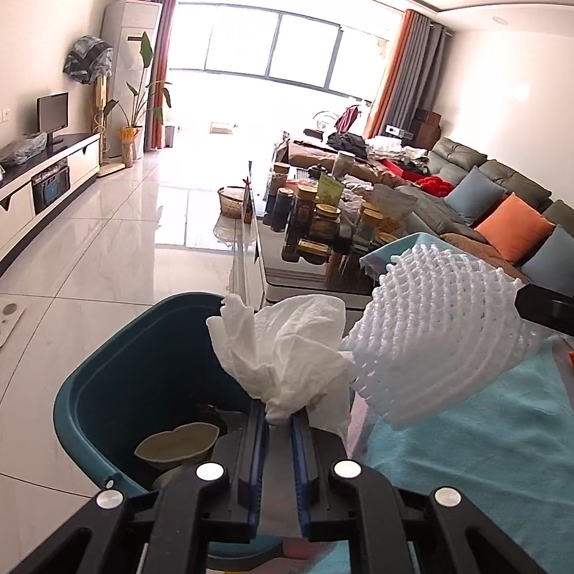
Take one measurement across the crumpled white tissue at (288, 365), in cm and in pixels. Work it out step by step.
True span ≈ 4.9 cm
Opposite edges: (221, 365), (351, 366)
Span in the image = √((351 − 221)² + (366 − 365)²) = 130 px
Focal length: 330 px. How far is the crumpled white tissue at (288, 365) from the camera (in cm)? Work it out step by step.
Distance from the camera = focal length × true span / span in the image = 330 × 4.9 / 130 = 12.4 cm
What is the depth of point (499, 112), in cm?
195.2
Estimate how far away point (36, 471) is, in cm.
64.4
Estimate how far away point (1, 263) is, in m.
1.176
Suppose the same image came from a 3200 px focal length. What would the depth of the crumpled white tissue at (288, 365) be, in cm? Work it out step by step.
Distance from the camera = focal length × true span / span in the image = 3200 × 4.9 / 130 = 120.6 cm
